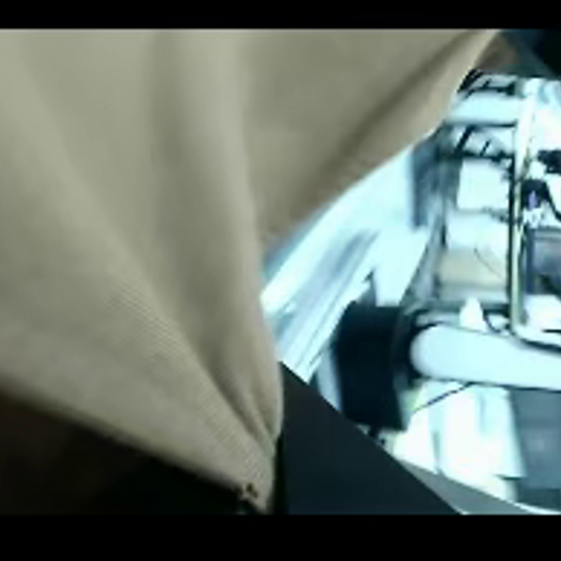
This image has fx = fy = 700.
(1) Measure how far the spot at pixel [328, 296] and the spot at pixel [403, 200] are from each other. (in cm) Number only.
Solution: 37.2
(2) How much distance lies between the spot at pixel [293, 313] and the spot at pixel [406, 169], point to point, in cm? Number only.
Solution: 49.7
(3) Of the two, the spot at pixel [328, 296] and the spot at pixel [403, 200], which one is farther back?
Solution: spot at pixel [403, 200]
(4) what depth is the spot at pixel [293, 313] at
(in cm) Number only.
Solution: 70.2
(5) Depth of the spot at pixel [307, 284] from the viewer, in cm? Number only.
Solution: 73.9
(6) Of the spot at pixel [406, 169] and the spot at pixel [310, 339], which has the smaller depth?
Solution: spot at pixel [310, 339]
